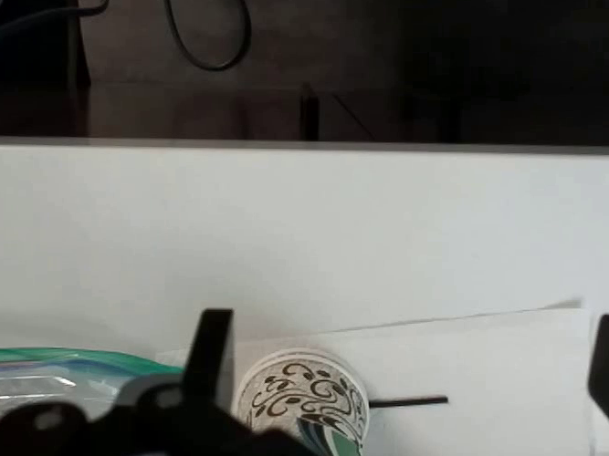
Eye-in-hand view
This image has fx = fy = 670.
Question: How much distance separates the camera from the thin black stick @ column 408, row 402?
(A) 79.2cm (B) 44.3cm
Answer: B

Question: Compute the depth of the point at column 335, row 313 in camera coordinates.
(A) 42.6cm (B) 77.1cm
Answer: A

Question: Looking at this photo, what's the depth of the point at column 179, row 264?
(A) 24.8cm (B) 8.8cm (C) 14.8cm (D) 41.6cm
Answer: D

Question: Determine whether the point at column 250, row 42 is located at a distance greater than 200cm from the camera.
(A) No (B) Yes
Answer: A

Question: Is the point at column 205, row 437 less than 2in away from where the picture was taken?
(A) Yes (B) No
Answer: B

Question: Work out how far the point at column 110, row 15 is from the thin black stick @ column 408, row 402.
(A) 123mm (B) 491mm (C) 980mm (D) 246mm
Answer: C

